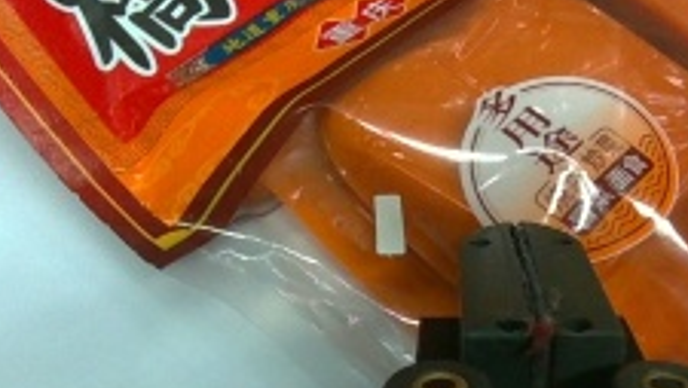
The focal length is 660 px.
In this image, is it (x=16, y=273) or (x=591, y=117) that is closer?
(x=591, y=117)

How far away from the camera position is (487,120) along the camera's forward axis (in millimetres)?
124

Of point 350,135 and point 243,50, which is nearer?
point 350,135

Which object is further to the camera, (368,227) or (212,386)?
(212,386)

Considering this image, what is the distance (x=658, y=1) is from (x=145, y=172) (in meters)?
0.116

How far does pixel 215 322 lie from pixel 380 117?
0.203ft

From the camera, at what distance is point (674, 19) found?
0.450 feet

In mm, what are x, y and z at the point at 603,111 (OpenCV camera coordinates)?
(49, -16, 121)

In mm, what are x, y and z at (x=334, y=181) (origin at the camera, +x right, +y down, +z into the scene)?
(-1, -2, 133)

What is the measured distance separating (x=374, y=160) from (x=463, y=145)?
17 mm

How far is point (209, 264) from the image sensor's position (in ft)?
0.526

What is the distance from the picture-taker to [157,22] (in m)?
0.160

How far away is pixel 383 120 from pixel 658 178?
5.2 cm

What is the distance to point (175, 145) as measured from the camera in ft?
0.489

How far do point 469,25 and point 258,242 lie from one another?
2.63 inches

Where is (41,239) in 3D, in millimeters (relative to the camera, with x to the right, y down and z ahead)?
(-71, 12, 170)

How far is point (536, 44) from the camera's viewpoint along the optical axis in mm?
135

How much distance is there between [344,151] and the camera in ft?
0.428

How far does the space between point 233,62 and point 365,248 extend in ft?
0.179

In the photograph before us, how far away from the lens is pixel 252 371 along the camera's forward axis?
5.91 inches

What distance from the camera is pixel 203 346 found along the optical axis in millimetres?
155
